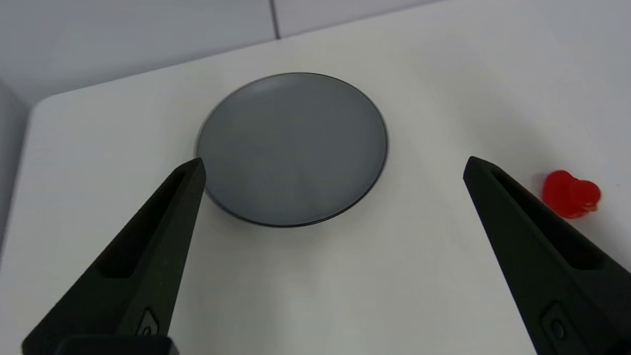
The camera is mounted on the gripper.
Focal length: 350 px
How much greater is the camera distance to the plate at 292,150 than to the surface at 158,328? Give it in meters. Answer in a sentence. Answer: The gap is 0.336 meters.
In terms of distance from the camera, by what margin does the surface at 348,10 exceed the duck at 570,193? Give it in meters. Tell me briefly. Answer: Something like 0.213 meters.
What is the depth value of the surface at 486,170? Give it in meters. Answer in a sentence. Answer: I'd estimate 0.107 meters.
